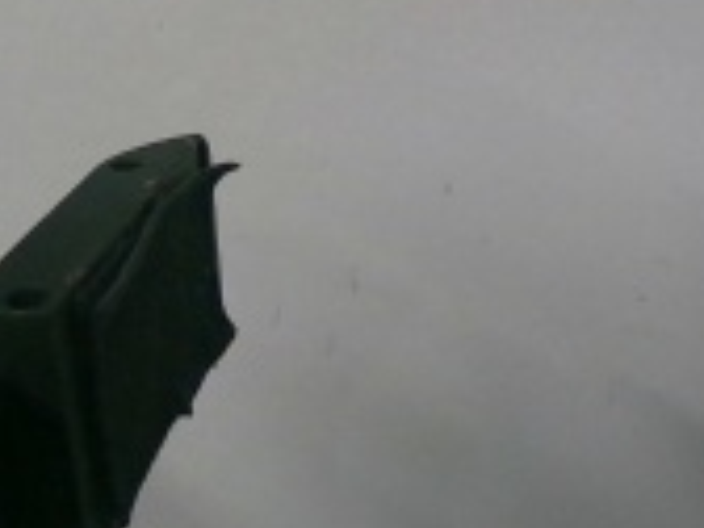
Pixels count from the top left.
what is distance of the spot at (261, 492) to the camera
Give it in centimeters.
That's 13.0 cm.

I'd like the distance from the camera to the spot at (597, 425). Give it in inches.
That's 4.9 in.

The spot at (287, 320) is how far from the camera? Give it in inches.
Looks like 5.7 in.

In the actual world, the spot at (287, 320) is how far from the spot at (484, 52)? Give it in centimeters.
My estimate is 6.3 cm.

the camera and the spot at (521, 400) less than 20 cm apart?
yes

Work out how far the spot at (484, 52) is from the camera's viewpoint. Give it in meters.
0.166 m or so.

